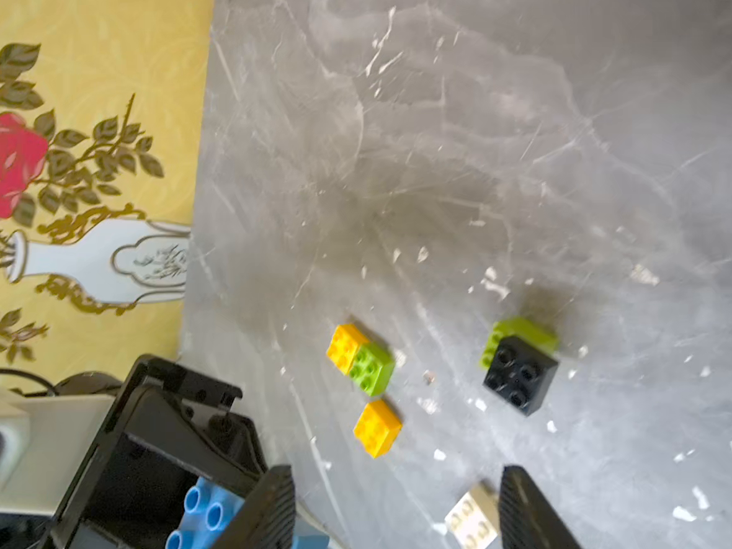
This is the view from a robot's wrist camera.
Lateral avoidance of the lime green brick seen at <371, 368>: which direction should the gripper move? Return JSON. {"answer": "right"}
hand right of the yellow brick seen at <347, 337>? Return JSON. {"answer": true}
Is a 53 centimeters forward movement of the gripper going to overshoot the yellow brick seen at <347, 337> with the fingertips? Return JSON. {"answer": true}
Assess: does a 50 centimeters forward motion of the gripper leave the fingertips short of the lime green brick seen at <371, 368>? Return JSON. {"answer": false}
